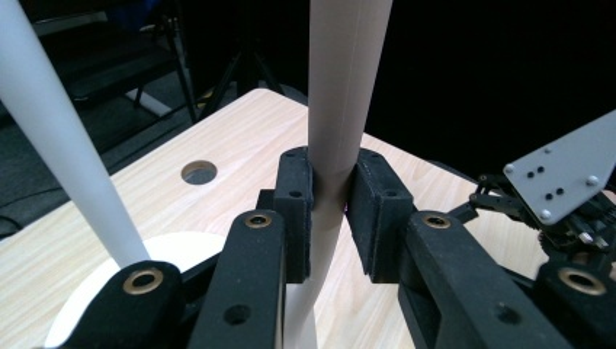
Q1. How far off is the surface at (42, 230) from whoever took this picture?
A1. Close to 0.361 meters.

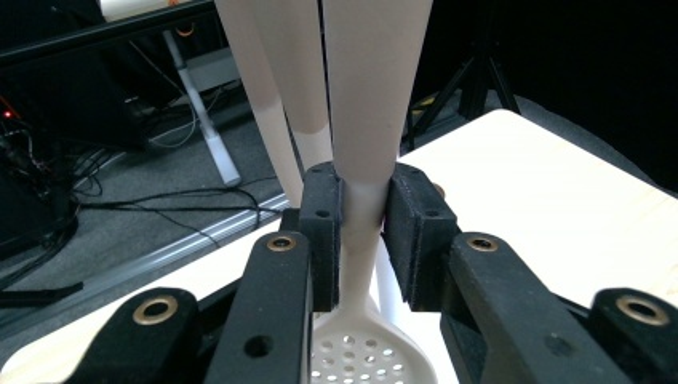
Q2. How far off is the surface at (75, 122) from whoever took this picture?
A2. Close to 1.546 meters.

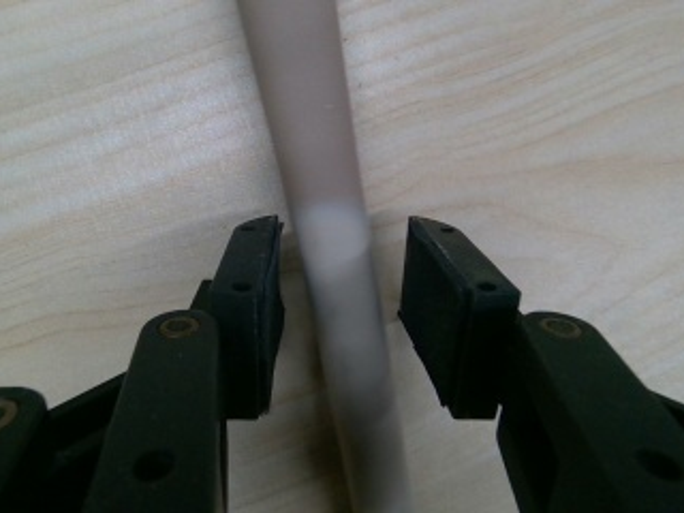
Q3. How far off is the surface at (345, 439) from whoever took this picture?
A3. Close to 0.097 meters.

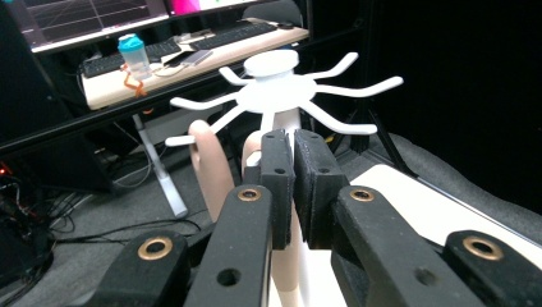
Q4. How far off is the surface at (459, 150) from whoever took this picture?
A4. Close to 1.292 meters.

